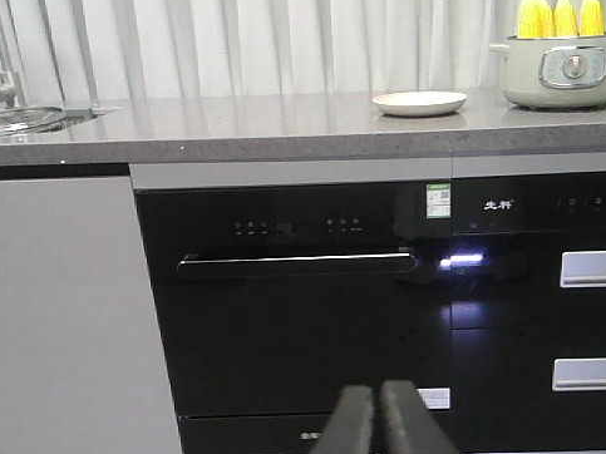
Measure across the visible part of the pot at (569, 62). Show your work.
Real span ≈ 12.2 cm
Edges: (568, 37), (571, 106)
Span in pixels = √((571 − 568)² + (106 − 37)²) = 69 px
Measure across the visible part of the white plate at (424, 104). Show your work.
Real span ≈ 17.5 cm
Edges: (374, 104), (463, 104)
Span in pixels = 463 − 374 = 89 px
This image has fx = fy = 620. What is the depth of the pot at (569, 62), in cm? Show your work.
Depth = focal length × real span / span in pixels = 620 × 12.2 / 69 = 109.6 cm
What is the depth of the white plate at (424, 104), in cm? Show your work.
Depth = focal length × real span / span in pixels = 620 × 17.5 / 89 = 121.9 cm
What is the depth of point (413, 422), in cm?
9.9
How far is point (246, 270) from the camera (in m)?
1.174
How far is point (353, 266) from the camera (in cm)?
116.7
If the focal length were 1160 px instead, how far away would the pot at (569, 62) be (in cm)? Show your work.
Depth = focal length × real span / span in pixels = 1160 × 12.2 / 69 = 205.1 cm
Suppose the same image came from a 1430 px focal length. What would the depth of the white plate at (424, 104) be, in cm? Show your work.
Depth = focal length × real span / span in pixels = 1430 × 17.5 / 89 = 281.2 cm
